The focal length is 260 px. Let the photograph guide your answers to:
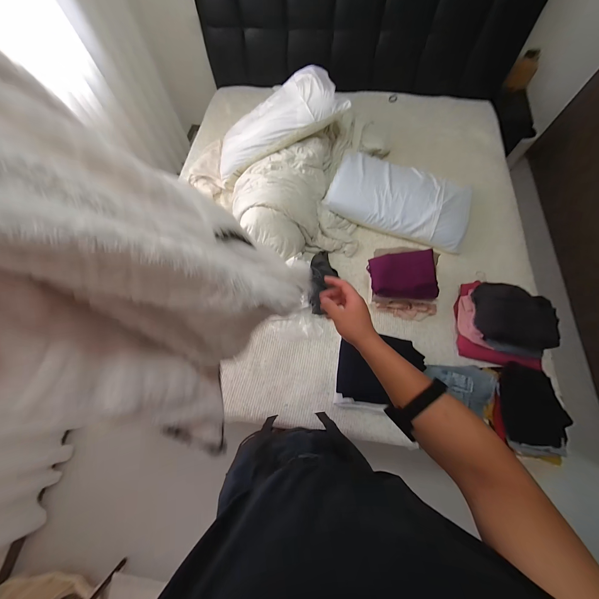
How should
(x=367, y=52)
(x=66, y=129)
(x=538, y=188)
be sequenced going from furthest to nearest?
(x=538, y=188), (x=367, y=52), (x=66, y=129)

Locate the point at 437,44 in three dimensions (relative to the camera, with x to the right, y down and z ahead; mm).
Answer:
(778, -1438, 1442)

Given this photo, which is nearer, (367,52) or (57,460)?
(57,460)

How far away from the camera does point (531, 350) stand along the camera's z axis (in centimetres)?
97.4

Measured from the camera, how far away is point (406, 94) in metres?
1.643

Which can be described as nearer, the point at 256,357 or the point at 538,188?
the point at 256,357

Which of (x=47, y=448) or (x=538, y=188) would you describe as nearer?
(x=47, y=448)

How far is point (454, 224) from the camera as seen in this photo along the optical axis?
1.208 m

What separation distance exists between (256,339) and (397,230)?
80.3cm

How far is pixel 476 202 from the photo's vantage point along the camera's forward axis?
4.457ft

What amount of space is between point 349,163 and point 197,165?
806 millimetres

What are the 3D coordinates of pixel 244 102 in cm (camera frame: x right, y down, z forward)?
(-35.2, -125.7, 163.5)

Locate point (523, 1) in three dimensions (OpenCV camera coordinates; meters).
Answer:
(1.105, -1.473, 1.262)

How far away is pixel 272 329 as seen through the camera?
1061mm

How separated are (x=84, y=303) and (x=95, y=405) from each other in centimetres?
10.5

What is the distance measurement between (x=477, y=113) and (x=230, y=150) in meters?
1.519

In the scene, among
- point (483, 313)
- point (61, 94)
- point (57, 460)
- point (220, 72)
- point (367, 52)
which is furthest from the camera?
point (220, 72)

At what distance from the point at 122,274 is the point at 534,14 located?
2264 millimetres

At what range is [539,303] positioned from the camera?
92.7 cm

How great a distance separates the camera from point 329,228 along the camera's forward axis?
1183 mm

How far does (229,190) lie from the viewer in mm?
1320

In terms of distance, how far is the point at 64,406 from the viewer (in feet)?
0.781

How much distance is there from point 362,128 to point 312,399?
1436 mm
